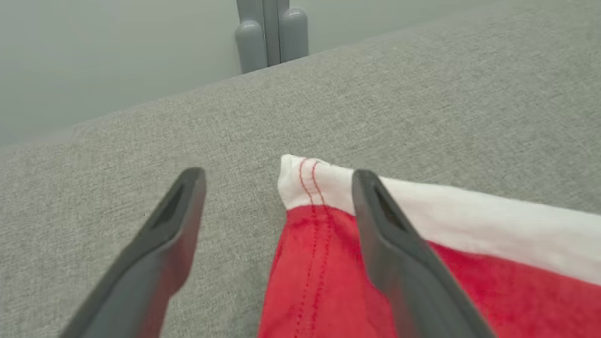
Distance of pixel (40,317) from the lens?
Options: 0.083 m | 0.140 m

0.140 m

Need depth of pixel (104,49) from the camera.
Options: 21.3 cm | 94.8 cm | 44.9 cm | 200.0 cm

44.9 cm

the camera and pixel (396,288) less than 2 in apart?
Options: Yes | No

No

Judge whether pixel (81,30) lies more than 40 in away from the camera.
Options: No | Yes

No

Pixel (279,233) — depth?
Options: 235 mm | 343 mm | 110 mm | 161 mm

161 mm

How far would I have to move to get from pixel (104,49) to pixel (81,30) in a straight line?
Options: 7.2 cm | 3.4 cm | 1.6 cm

3.4 cm

